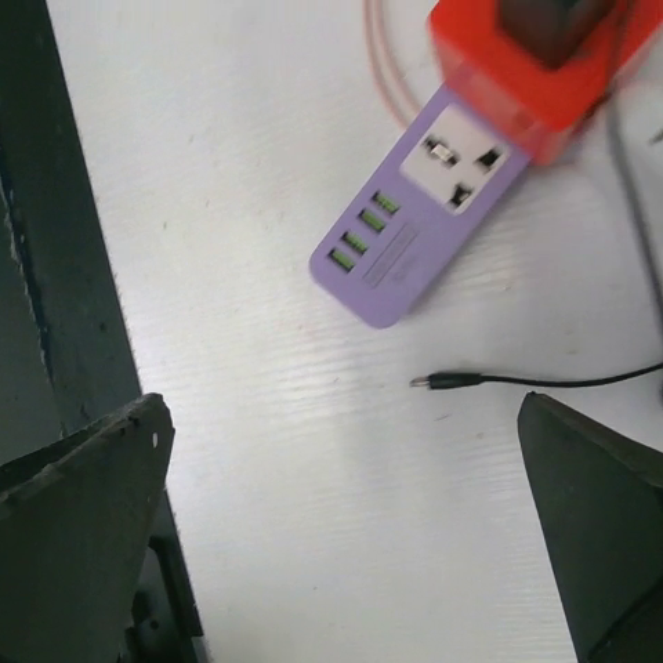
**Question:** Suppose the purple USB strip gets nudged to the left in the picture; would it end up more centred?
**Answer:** yes

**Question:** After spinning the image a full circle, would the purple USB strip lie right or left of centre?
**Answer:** right

